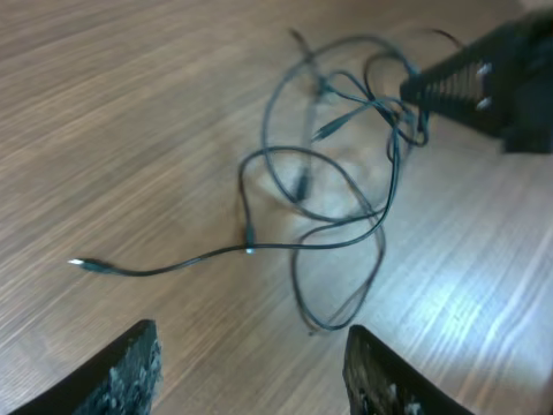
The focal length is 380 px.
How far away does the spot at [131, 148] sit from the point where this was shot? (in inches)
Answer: 12.5
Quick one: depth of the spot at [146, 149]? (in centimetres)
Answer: 32.3
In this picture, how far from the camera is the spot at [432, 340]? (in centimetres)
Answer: 40.8
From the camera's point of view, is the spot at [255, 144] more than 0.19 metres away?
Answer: Yep
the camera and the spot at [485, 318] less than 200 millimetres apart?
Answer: Nope
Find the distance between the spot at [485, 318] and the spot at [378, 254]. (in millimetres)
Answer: 168
